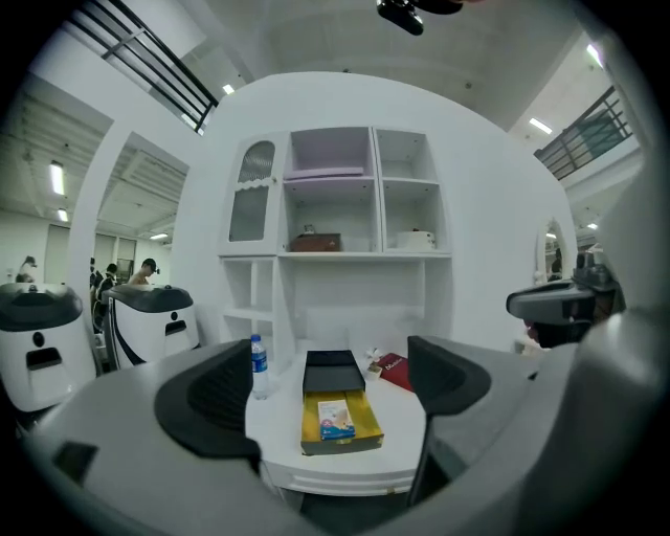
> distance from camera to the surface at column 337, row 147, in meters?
Approximately 0.751 meters.
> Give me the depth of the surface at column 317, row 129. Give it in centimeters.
The surface at column 317, row 129 sits about 63.5 centimeters away.
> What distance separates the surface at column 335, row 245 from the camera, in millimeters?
I'd say 636 millimeters.
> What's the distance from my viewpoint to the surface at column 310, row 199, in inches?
The camera is 30.6 inches from the surface at column 310, row 199.
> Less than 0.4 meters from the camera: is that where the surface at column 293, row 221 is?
No.
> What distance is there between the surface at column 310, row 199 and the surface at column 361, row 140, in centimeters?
About 42.3 centimeters apart.
